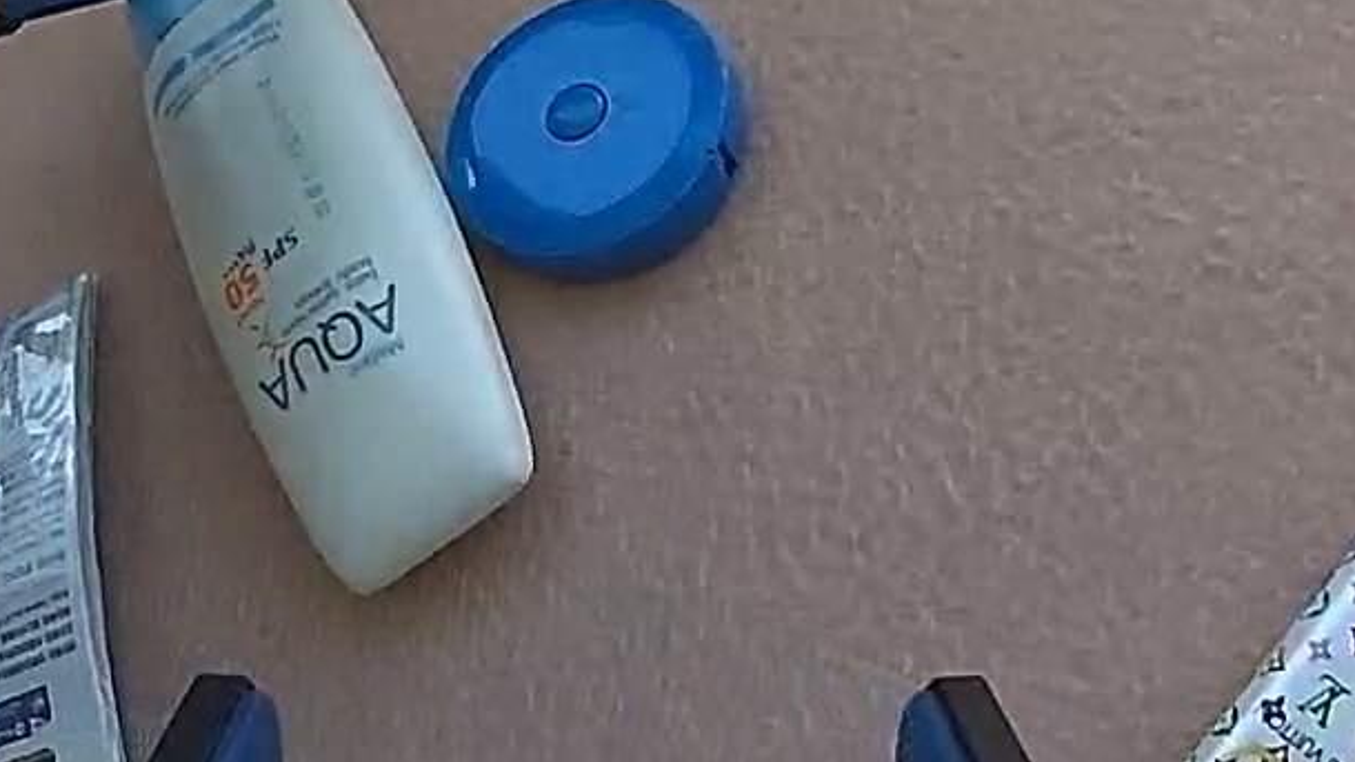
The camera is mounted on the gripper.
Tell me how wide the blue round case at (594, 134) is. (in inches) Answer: 1.9 in
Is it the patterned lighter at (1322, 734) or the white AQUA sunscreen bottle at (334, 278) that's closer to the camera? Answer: the patterned lighter
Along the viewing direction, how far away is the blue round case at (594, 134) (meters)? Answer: 0.215 m
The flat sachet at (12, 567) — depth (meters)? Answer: 0.238 m
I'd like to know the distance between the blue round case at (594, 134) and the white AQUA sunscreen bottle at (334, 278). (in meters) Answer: 0.047 m
